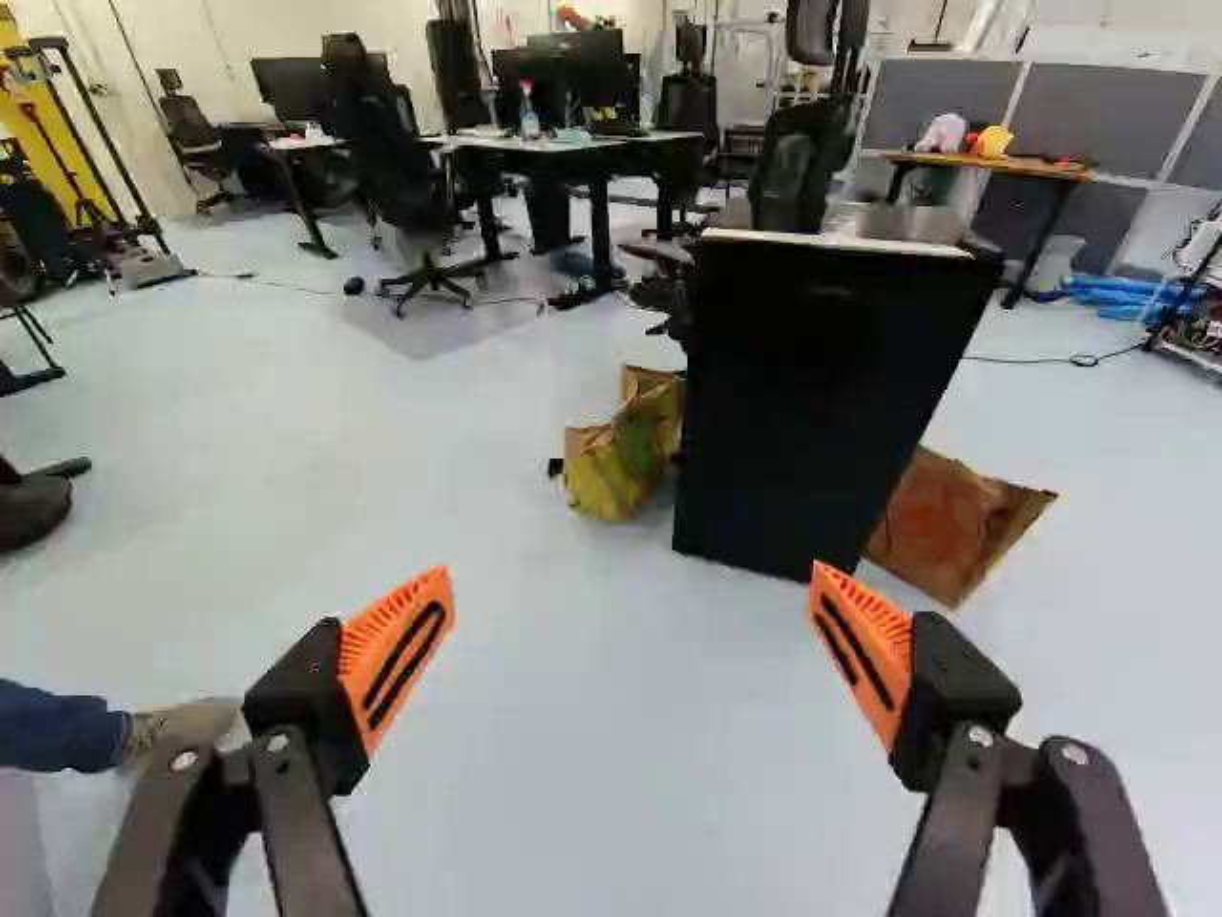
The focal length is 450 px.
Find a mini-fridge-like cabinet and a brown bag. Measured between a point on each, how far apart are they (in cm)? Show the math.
Mini-fridge-like cabinet: pixel (823, 400), depth: about 85.0 cm
Brown bag: pixel (951, 524), depth: about 109.4 cm
Offset across the image: about 48.8 cm
Depth offset = 109.4 - 85.0 = 24.4 cm
Total distance = sqrt(offset across the image^2 + depth offset^2) = sqrt(48.8^2 + 24.4^2) = 54.6 cm
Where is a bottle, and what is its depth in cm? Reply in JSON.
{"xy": [527, 115], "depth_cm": 206.0}
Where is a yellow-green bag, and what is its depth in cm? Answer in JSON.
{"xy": [621, 459], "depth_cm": 132.2}
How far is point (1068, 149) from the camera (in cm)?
242.1
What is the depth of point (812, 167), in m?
1.15
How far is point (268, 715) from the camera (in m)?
0.10
